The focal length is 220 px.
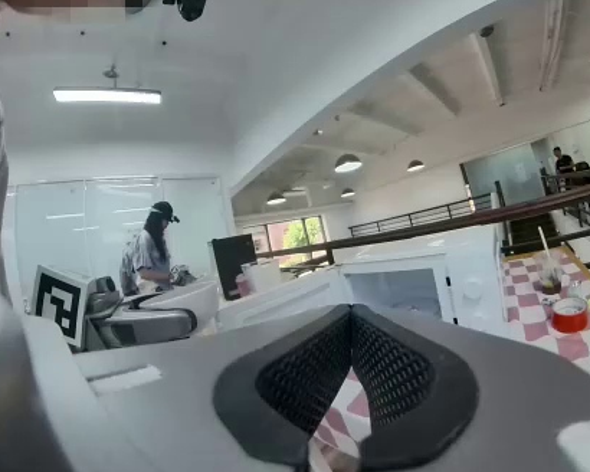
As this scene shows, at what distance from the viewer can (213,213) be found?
3.72m

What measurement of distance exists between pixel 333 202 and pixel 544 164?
5.89 m

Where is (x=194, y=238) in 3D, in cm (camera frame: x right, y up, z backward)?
(-160.5, -6.7, -354.7)

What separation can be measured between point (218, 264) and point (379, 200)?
5.50m

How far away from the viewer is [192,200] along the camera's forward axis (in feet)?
11.66

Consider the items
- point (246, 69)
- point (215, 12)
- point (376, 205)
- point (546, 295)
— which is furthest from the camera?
point (376, 205)

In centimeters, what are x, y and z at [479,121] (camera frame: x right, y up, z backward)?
(472.2, 287.6, -377.4)

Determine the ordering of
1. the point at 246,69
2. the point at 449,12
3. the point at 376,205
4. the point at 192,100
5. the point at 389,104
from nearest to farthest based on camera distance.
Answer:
1. the point at 449,12
2. the point at 246,69
3. the point at 192,100
4. the point at 389,104
5. the point at 376,205

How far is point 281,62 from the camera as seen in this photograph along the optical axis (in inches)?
84.96

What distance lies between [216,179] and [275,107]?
1.84m

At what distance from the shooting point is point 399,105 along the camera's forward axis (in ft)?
13.51

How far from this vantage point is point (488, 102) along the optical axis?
3.44m

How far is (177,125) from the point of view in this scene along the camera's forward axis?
3.42 meters

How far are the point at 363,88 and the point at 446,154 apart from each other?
4960 millimetres

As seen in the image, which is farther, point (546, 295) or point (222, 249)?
point (222, 249)

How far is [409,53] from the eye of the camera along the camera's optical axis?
102.5cm

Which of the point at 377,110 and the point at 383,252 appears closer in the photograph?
the point at 383,252

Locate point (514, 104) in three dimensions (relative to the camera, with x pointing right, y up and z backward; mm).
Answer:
(5316, 3118, -2939)

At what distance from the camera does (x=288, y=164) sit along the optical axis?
593.8 centimetres

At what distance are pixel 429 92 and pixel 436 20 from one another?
11.947 ft

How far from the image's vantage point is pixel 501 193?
3790mm

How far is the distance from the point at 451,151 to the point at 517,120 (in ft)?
6.57
